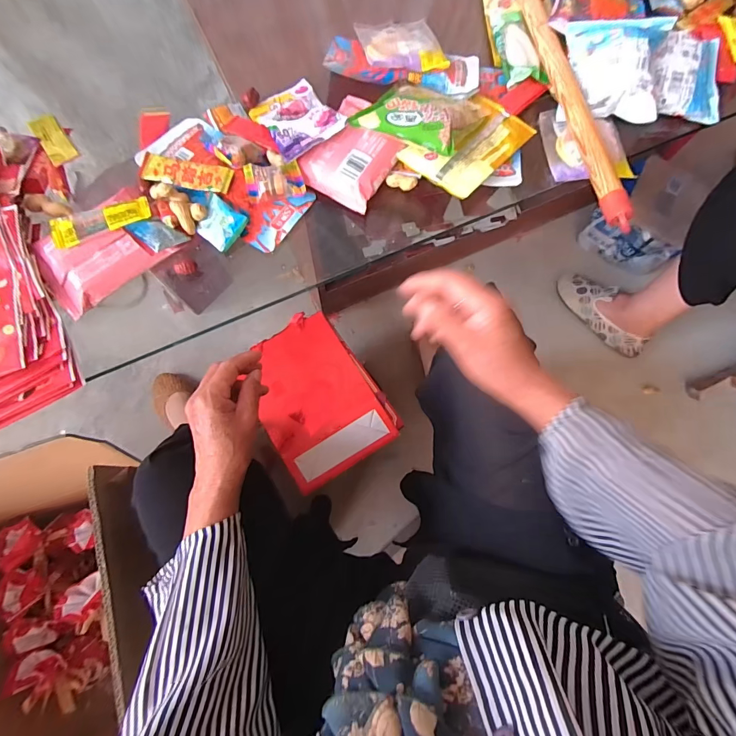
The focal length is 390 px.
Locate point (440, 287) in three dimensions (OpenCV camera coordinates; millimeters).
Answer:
(64, -71, 344)

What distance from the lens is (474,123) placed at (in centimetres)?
47.4

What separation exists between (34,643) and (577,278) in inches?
49.55

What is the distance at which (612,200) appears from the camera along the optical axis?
0.427 m

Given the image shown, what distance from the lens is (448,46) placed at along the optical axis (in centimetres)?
103.1

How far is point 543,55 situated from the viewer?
0.506 metres

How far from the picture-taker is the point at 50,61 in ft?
2.383

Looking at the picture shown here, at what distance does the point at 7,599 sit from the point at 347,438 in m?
0.565

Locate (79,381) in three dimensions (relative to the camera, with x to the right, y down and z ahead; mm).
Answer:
(-292, 13, 395)

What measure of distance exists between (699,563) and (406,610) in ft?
0.732

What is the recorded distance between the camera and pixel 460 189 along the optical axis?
0.450 m

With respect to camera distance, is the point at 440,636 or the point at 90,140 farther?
the point at 90,140

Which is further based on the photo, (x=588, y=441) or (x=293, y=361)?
(x=293, y=361)

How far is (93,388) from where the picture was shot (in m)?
0.853

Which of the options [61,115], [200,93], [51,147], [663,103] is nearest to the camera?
[51,147]

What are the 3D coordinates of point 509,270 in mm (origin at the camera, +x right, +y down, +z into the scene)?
(356, -244, 979)

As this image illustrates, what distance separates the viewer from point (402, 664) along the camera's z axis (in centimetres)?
29.4

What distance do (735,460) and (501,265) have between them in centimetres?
69.5

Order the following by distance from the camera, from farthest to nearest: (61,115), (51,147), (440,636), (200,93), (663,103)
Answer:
(200,93)
(61,115)
(663,103)
(51,147)
(440,636)

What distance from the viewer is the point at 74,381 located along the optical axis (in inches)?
15.30

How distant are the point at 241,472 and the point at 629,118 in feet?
2.063

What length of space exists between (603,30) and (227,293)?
32.12 inches

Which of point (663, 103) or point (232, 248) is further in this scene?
point (663, 103)
